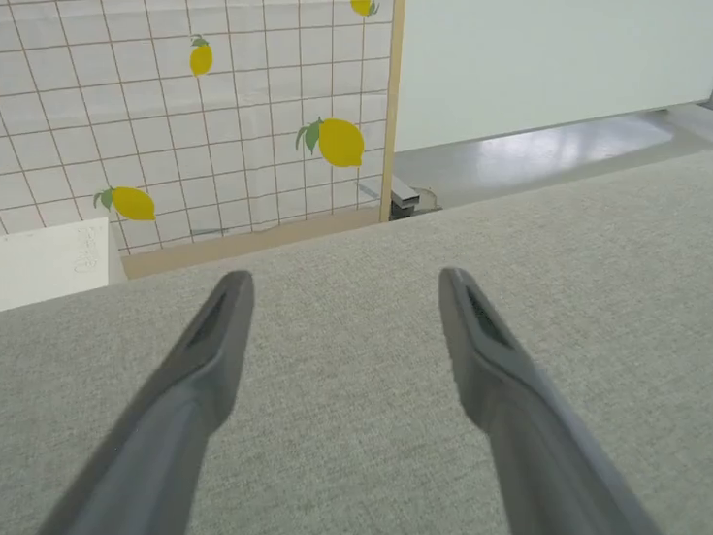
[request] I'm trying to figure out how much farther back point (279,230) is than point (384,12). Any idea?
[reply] 0.138m.
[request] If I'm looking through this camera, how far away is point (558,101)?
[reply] 1.193m.
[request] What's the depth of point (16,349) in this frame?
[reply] 0.195m.
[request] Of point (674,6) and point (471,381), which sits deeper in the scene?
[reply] Point (674,6).
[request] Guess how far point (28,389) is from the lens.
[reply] 0.175m.
